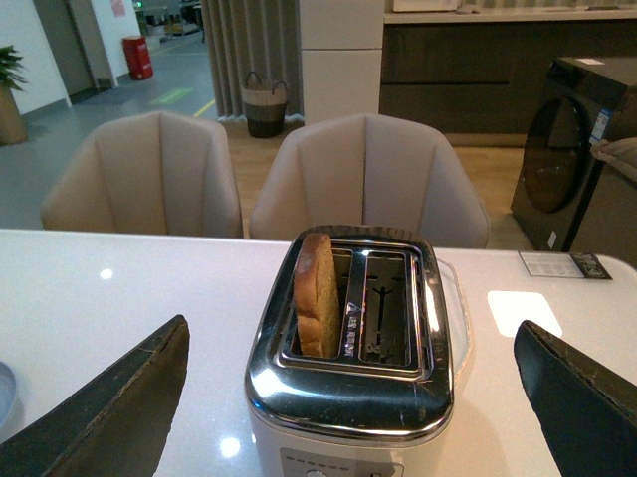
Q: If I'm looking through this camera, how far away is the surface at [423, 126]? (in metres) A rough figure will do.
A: approx. 0.88 m
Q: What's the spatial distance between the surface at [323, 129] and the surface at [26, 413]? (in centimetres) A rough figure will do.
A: approx. 71 cm
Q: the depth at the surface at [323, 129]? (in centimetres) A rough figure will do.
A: approx. 87 cm
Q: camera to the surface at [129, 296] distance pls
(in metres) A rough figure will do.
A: approx. 0.65 m
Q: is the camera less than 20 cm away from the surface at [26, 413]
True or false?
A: false
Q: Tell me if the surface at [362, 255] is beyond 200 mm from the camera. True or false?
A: true
